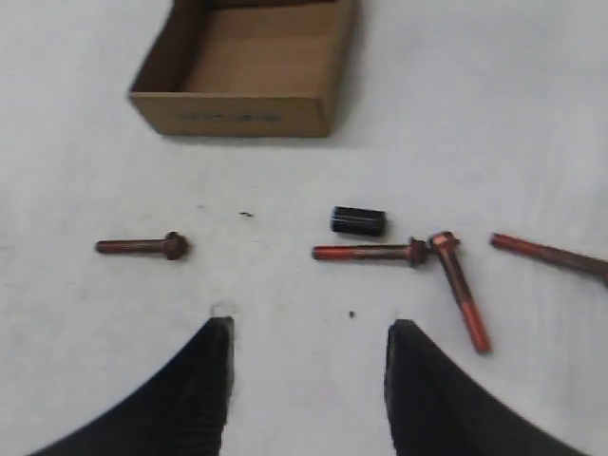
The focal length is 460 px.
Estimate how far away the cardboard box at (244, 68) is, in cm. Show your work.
Physical size ≈ 15.9 cm
Edge pixels: (140, 68), (345, 68)
Size in the image = 345 − 140 = 205 px
Depth = focal length × physical size ÷ size in the image = 460 × 15.9 ÷ 205 = 35.7 cm
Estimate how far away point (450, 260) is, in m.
0.279
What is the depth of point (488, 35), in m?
0.355
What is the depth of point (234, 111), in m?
0.339
